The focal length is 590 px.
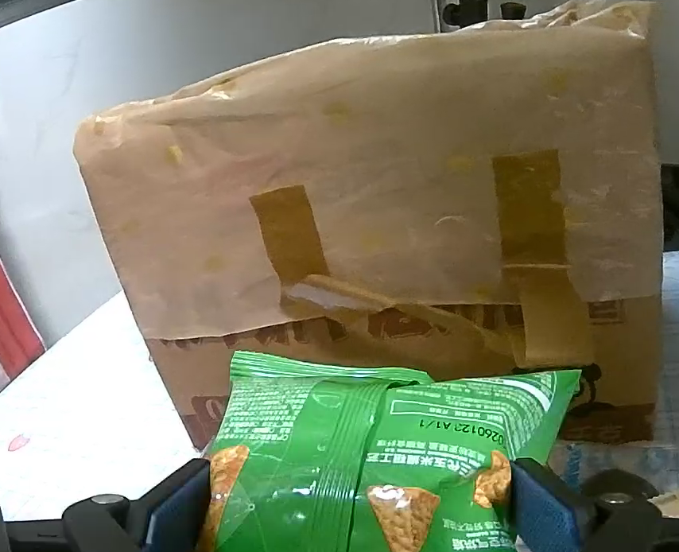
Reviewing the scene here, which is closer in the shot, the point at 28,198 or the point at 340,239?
the point at 340,239

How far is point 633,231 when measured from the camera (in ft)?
0.74

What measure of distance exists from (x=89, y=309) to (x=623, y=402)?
47.02 inches

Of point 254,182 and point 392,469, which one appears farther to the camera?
point 254,182

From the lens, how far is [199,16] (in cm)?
124.5

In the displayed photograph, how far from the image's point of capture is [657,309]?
0.24 meters

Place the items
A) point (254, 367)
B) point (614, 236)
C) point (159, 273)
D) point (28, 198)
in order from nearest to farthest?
point (254, 367) < point (614, 236) < point (159, 273) < point (28, 198)

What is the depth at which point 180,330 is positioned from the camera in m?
0.33

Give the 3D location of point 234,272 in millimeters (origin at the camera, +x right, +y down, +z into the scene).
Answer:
(-52, -2, 295)

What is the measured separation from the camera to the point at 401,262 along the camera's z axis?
265 millimetres

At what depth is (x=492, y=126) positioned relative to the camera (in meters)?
0.23

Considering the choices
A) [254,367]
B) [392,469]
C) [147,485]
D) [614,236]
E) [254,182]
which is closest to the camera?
[392,469]

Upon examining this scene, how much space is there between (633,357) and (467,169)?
0.390 feet

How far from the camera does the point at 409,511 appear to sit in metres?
0.10

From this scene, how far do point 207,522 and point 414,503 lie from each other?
41mm

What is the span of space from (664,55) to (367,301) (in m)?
1.15

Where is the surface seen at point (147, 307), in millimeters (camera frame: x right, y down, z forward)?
(-110, 17, 327)

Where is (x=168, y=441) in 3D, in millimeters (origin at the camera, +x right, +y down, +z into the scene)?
(-125, 118, 407)

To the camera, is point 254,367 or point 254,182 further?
point 254,182

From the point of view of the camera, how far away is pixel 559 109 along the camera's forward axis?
21.5cm

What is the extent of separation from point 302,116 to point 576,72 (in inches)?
4.47

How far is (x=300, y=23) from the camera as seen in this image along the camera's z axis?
1376 mm

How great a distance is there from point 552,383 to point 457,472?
4.1cm
